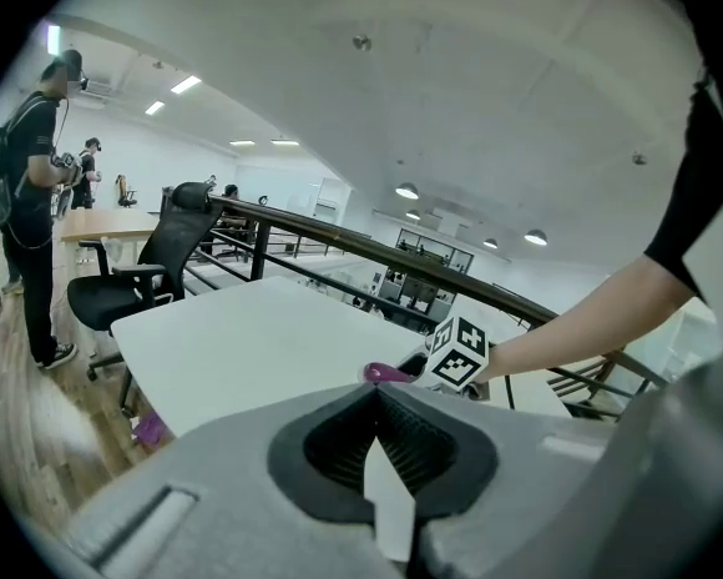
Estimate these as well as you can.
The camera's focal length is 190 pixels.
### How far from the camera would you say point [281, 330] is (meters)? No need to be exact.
~0.45 m

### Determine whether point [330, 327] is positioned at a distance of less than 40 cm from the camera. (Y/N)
N

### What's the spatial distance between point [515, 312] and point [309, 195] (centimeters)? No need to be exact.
~569 cm

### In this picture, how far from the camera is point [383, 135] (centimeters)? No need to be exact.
~357 cm

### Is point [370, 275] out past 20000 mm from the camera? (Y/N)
N

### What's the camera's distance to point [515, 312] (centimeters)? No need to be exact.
~64 cm

